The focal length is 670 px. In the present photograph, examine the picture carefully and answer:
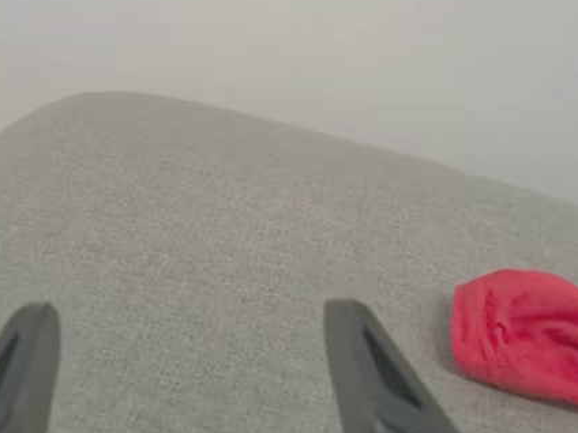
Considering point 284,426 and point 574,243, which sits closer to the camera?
point 284,426

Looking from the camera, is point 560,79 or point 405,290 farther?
point 560,79

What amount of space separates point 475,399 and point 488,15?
1.478 feet

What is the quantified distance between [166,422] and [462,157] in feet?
1.76

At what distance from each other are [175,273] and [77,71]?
48.7 centimetres

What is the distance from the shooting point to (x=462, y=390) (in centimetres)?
30.3

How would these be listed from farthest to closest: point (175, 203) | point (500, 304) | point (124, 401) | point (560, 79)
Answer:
point (560, 79) → point (175, 203) → point (500, 304) → point (124, 401)

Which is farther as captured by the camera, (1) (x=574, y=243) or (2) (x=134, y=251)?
(1) (x=574, y=243)

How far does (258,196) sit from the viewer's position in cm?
41.0

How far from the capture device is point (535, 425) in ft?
0.97

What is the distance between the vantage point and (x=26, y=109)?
77.4 centimetres

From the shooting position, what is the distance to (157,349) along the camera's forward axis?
284mm

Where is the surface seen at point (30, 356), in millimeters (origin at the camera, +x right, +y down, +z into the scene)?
(-35, 19, 88)

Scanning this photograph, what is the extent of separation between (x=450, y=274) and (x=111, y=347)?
0.19 meters

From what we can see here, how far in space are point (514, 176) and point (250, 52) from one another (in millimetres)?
301

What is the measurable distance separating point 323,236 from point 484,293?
96mm

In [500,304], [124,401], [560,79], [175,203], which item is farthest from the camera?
[560,79]

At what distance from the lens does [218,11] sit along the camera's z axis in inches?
26.65

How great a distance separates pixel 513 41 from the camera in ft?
2.15

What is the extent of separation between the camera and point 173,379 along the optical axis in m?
0.27

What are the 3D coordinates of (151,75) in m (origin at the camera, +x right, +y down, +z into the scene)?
(-0.151, -0.155, 0.723)

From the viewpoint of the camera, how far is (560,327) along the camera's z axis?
0.31 meters

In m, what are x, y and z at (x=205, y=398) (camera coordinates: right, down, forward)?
(-0.034, 0.074, 0.268)
